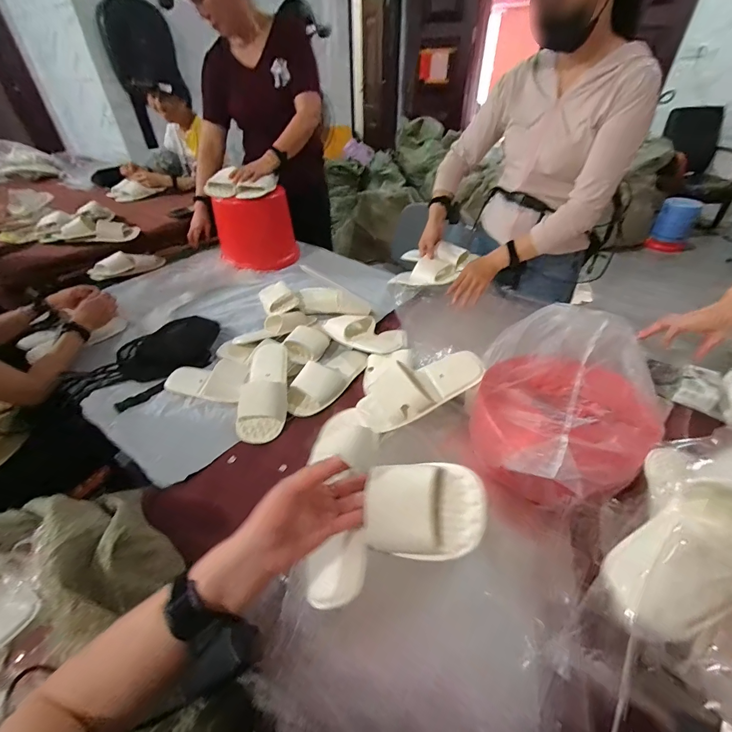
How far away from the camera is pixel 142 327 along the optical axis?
1069 mm

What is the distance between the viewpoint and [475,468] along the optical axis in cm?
64.2

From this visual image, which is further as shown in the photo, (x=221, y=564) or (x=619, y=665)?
(x=619, y=665)

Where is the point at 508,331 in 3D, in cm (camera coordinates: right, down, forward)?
(28.4, -7.0, 71.2)

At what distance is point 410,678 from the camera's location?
16.92 inches

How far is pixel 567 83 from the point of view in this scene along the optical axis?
0.866 metres

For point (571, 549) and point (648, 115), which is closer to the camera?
point (571, 549)

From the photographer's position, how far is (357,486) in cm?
39.1

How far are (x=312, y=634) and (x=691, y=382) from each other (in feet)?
3.027

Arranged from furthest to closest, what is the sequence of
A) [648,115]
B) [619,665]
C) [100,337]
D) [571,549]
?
1. [100,337]
2. [648,115]
3. [571,549]
4. [619,665]

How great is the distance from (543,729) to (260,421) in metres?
0.621

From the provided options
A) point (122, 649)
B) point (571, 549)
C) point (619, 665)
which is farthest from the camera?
point (571, 549)

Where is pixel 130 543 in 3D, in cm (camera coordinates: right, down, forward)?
(-31.3, 23.6, 47.6)

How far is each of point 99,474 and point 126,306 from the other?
1.717ft

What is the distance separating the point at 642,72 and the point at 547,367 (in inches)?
26.62

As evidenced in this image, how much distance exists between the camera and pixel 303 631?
46.4 cm

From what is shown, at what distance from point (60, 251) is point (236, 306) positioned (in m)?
0.657

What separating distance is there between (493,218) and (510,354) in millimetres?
605

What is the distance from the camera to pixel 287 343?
3.010 feet

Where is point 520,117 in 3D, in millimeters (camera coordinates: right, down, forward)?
(425, -682, 982)

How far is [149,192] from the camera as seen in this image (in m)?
1.753

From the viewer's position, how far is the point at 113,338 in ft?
3.382
